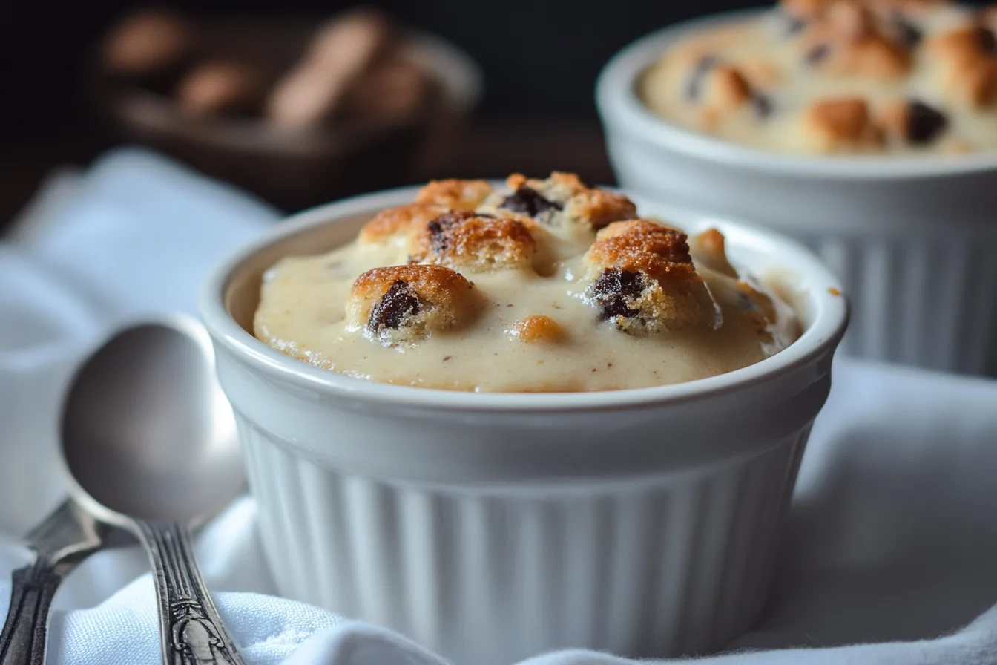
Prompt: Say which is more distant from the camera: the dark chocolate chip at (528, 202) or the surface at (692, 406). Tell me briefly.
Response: The dark chocolate chip at (528, 202) sits farther back.

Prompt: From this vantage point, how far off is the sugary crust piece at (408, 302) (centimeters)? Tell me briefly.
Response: I'd estimate 24.7 centimeters.

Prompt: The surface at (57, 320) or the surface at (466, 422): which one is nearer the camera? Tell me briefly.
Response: The surface at (466, 422) is in front.

